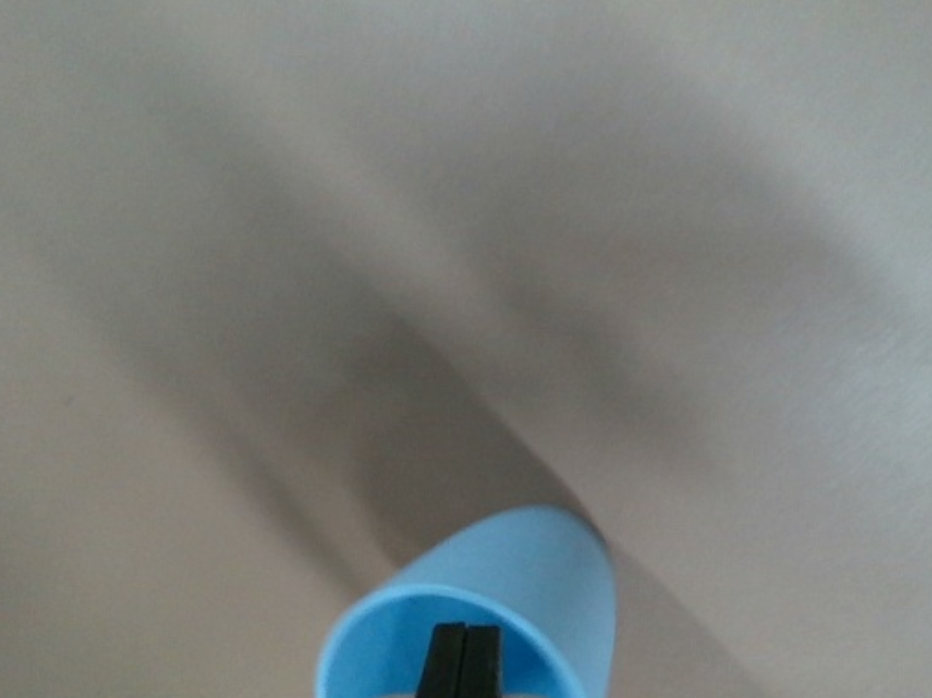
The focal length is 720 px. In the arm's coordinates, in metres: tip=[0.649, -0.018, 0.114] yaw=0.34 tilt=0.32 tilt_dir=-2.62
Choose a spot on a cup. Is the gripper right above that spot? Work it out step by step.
Cup: at (529, 570)
Going straight down, the gripper lands at: (540, 560)
Error right in the picture ≈ 0.002 m
Error up in the picture ≈ 0.003 m
Picture right, in the arm's axes = (cos(yaw), sin(yaw)) = (cos(0.34), sin(0.34)) = (0.943, 0.333)
Picture up, in the arm's axes = (-sin(yaw), cos(yaw)) = (-0.333, 0.943)
Move = error right × picture right + error up × picture up = 0.002 × (0.943, 0.333) + 0.003 × (-0.333, 0.943) = (0.001, 0.003) m
Target = tip + move = (0.649, -0.018) + (0.001, 0.003) = (0.650, -0.015) m
Length of the move = √(0.001² + 0.003²) = 0.003 m
Lined up (within 0.02 m)? 0.003 < 0.02, so yes
